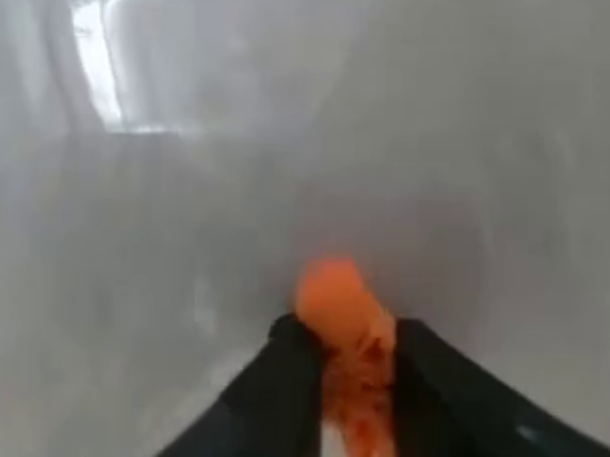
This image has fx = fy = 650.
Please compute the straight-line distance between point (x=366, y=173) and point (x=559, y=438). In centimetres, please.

approx. 5.4 cm

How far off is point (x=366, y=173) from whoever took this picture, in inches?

approx. 4.2 in

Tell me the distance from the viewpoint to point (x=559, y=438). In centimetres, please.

approx. 6.6 cm

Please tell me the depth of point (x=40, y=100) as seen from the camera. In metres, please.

approx. 0.103 m

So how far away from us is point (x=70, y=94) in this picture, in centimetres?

approx. 10.3 cm

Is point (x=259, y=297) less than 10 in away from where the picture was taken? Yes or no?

yes

